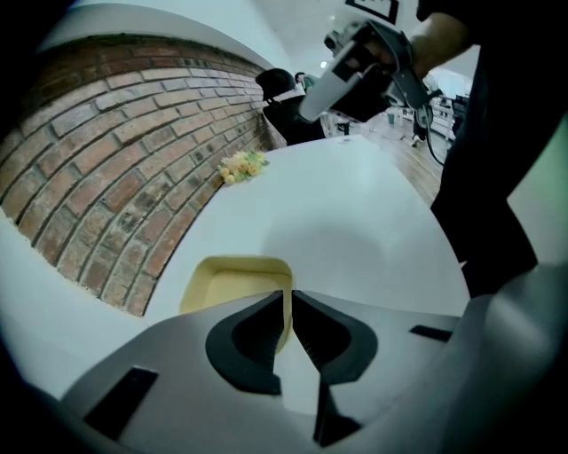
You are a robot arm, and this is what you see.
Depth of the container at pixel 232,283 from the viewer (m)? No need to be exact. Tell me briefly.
The camera sees the container at pixel 232,283 at a depth of 0.21 metres.
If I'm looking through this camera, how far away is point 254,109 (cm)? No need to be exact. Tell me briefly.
The distance from the camera to point 254,109 is 79 centimetres.
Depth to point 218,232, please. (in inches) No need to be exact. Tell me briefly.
From the lens, point 218,232 is about 12 inches away.
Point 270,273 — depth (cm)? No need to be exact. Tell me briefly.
The distance between the lens and point 270,273 is 21 centimetres.
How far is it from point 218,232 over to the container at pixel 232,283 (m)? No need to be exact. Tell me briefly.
The container at pixel 232,283 lies at a distance from point 218,232 of about 0.15 metres.
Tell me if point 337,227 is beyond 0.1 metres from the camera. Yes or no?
yes
